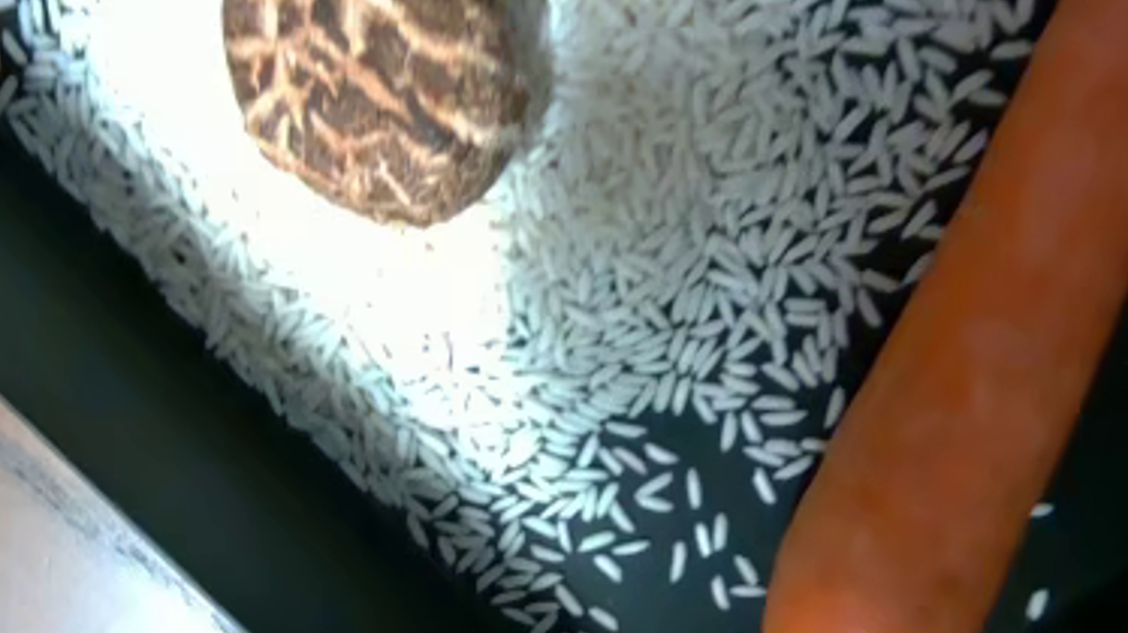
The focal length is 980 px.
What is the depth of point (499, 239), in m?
0.157
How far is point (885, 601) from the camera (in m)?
0.138
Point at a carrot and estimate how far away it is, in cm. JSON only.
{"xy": [912, 513], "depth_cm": 13.7}
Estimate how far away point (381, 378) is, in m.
0.164
